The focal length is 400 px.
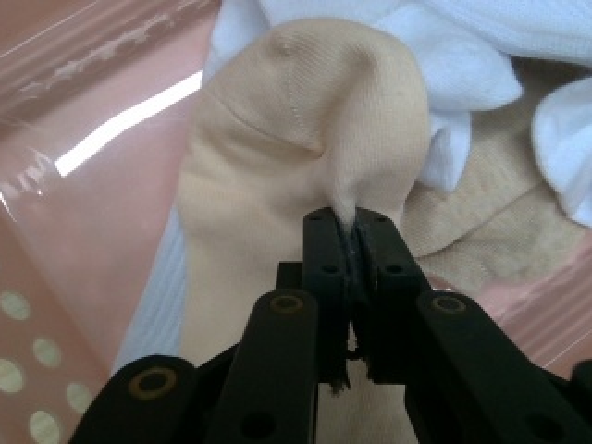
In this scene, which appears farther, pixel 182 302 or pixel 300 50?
pixel 182 302

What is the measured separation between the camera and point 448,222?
0.12 meters

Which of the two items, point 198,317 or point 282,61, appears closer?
point 282,61

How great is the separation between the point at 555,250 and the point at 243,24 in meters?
0.13

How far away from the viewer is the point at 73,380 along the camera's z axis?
0.11m

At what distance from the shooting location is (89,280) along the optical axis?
130 millimetres

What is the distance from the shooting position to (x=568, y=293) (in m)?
0.14

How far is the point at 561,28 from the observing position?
111mm

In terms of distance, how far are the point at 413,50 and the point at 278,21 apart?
3.9 centimetres

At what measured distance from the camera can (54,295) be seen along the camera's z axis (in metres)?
0.13

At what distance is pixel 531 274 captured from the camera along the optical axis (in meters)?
0.13

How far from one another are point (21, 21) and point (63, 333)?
0.09m

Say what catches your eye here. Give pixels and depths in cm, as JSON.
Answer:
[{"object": "beige sock", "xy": [289, 174], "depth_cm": 9.5}]

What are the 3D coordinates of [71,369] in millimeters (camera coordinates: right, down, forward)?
(-63, 41, 114)

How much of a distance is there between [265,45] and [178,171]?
0.05 m

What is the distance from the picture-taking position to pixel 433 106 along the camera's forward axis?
3.86 inches

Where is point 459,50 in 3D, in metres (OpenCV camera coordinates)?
(0.042, -0.044, 0.100)
